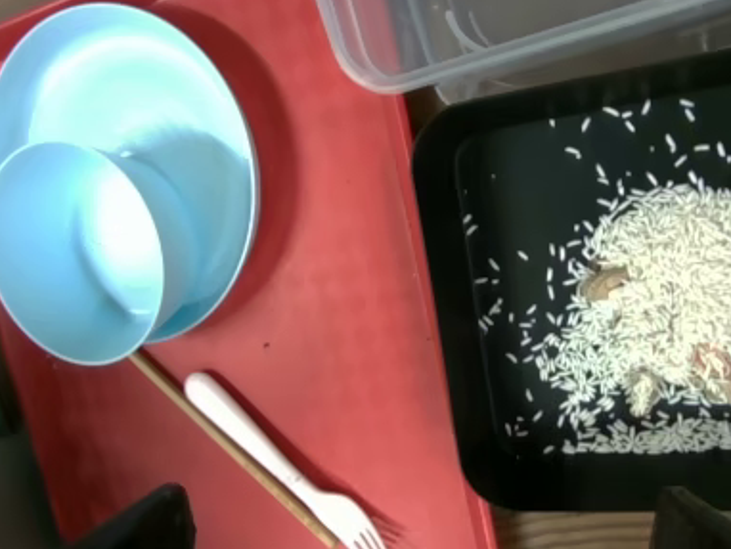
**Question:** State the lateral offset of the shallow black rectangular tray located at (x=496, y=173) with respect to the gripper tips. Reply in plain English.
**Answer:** The TCP must translate sideways to align with the shallow black rectangular tray located at (x=496, y=173), by 1.4 inches to the right.

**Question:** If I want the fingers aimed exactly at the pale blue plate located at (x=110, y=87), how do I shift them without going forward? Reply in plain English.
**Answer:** Lining the jaws up with the pale blue plate requires a translation of 7.0 inches to the left and 1.2 inches up.

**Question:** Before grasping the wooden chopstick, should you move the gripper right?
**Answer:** no

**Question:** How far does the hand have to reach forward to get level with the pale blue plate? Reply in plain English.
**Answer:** Looking down the gripper's axis, the fingertips are behind the pale blue plate by 11.4 inches.

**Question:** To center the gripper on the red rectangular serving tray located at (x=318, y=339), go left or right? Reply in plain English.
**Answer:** To center on the red rectangular serving tray located at (x=318, y=339), the arm must translate left.

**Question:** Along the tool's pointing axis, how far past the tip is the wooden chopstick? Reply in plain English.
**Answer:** To be level with the wooden chopstick, the gripper must still advance 9.5 inches.

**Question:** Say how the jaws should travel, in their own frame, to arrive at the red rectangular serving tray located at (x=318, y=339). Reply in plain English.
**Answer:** In the gripper frame, the offset from the fingertips to the red rectangular serving tray located at (x=318, y=339) is 2.3 inches to the left, 3.8 inches down and 9.0 inches forward.

